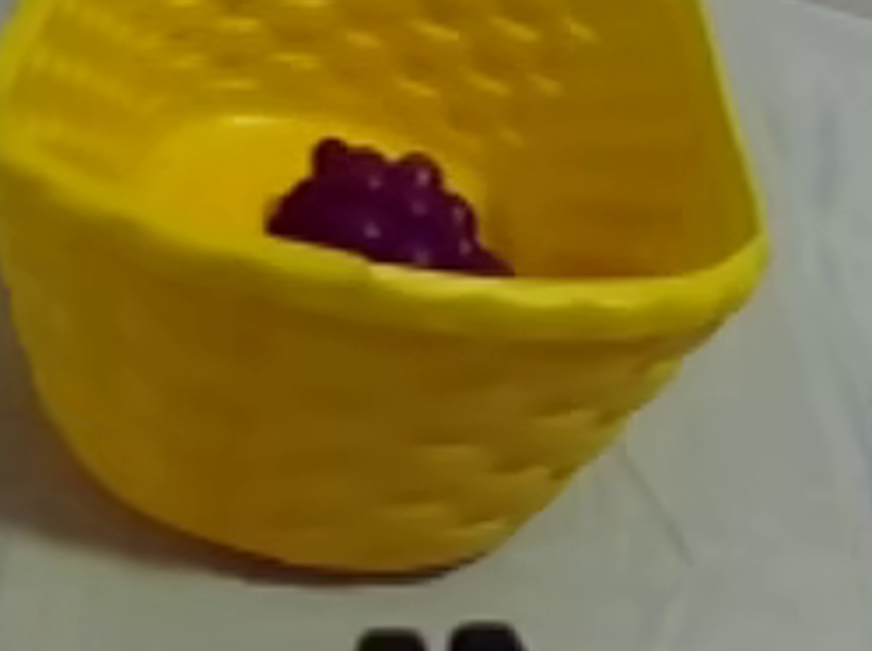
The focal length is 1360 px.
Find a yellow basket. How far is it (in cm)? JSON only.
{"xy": [334, 404], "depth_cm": 29.8}
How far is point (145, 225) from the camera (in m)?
0.27
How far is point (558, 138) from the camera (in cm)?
46.7
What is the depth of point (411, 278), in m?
0.27
